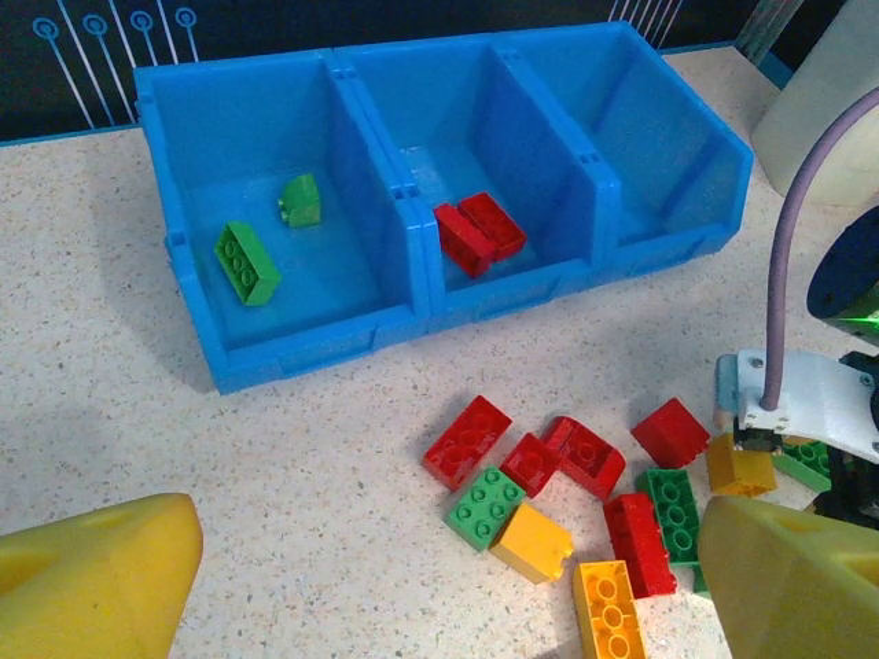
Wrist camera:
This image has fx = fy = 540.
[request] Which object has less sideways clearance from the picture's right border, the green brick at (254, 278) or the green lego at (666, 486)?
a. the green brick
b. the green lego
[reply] b
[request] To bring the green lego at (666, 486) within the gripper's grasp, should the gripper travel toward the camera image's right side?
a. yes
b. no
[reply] a
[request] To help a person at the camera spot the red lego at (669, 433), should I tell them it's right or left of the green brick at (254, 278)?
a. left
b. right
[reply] b
